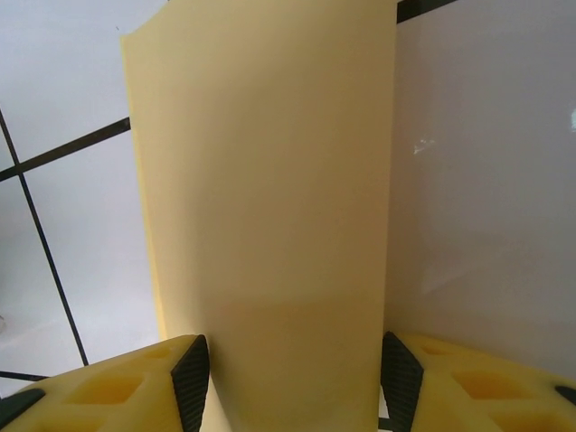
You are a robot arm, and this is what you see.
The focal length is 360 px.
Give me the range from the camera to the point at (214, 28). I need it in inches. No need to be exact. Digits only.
3
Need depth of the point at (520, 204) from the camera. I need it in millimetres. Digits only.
72
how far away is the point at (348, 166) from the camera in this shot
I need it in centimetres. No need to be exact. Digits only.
8
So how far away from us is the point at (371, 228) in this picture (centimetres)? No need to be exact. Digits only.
8
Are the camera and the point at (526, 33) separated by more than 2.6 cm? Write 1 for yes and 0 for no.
1
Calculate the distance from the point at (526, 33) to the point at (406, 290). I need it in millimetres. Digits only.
58
